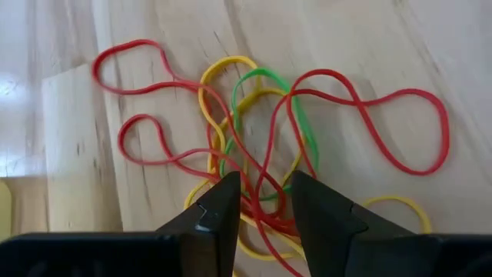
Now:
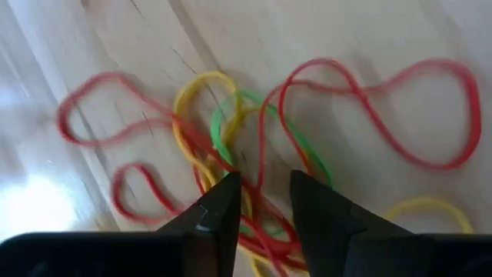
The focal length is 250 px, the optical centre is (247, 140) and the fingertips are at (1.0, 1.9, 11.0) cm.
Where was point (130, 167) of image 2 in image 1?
[145, 118]
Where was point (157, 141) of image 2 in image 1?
[179, 102]
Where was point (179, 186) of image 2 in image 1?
[187, 142]
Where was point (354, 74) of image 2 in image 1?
[355, 88]
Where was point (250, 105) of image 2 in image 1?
[267, 90]
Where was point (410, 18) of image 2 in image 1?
[406, 56]
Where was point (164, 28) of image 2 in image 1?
[213, 16]
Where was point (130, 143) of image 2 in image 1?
[152, 98]
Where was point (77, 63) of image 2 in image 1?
[128, 25]
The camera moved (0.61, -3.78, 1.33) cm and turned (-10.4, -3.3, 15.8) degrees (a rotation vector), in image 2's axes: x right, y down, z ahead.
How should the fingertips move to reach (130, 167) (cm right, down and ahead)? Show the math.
In image 1: (145, 118)
Lens distortion: small
Without the rotation = (145, 118) rotated by (10.4, 3.3, -15.8) degrees = (151, 100)
Disparity in y = 100 − 167 = -67 px
Pixels from centre = 100 − 140 = -40 px
Depth = (focal length × move down − pixels from centre × move ahead) / disparity = (250 × (-3.78) − (-40) × 1.33) / (-67) = (-945 − (-53.2)) / (-67) = -891.8 / (-67) = 13.3 cm
Right of the camera = (x − centre x) × depth / focal length = (130 − 247) × 13.3 / 250 = -6.2 cm
Down from the camera = (y − centre y) × depth / focal length = (167 − 140) × 13.3 / 250 = 1.4 cm
Offset = (right, down, depth) − fingertips = (-6.2, 1.4, 13.3) − (1.0, 1.9, 11.0) = (-7.2, -0.5, 2.3) cm
Between the fingers? no
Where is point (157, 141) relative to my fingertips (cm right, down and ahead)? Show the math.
In image 1: (179, 102)
Lens distortion: small
Without the rotation = (179, 102) rotated by (10.4, 3.3, -15.8) degrees = (178, 74)
Disparity in y = 74 − 141 = -67 px
Pixels from centre = 74 − 140 = -66 px
Depth = (focal length × move down − pixels from centre × move ahead) / disparity = (250 × (-3.78) − (-66) × 1.33) / (-67) = (-945 − (-87.78)) / (-67) = -857.22 / (-67) = 12.8 cm
Right of the camera = (x − centre x) × depth / focal length = (157 − 247) × 12.8 / 250 = -4.6 cm
Down from the camera = (y − centre y) × depth / focal length = (141 − 140) × 12.8 / 250 = 0.1 cm
Offset = (right, down, depth) − fingertips = (-4.6, 0.1, 12.8) − (1.0, 1.9, 11.0) = (-5.6, -1.8, 1.8) cm
Between the fingers? no
